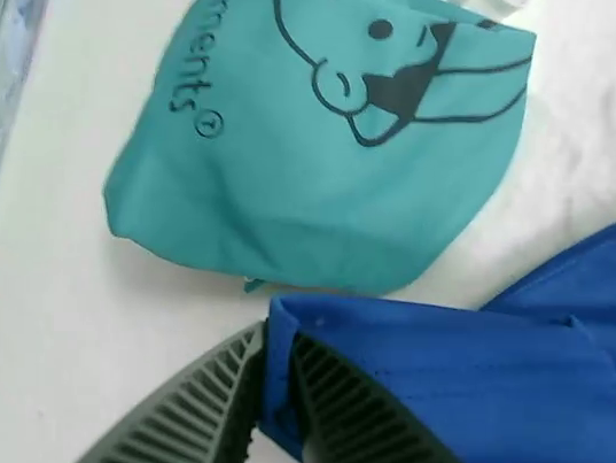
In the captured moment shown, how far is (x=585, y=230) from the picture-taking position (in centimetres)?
21.2

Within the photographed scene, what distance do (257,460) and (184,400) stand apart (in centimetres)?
17.2

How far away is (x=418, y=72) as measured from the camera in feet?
0.711

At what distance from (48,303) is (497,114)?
0.280 meters

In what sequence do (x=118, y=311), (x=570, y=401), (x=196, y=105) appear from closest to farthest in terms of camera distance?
1. (x=570, y=401)
2. (x=196, y=105)
3. (x=118, y=311)

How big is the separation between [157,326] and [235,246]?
0.305 feet

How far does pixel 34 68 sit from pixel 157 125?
0.694 ft

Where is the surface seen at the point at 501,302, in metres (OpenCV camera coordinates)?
(0.075, 0.027, 0.200)

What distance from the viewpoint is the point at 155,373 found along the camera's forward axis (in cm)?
28.4

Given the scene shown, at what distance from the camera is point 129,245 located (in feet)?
1.008

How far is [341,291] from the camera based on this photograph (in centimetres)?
24.6

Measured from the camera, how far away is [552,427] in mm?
175

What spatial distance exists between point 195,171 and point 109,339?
5.53 inches

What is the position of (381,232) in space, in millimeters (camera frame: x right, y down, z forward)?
(32, 0, 223)

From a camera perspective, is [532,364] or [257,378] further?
[532,364]

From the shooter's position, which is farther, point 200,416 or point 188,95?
point 188,95

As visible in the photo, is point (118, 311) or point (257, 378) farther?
point (118, 311)

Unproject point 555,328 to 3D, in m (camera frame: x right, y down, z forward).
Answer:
(0.088, 0.034, 0.186)

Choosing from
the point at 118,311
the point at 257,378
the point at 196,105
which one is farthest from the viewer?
the point at 118,311

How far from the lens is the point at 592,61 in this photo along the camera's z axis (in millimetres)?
222

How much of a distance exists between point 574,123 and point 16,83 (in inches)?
14.02

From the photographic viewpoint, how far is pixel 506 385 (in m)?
0.179

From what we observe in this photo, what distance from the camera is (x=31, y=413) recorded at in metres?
0.315
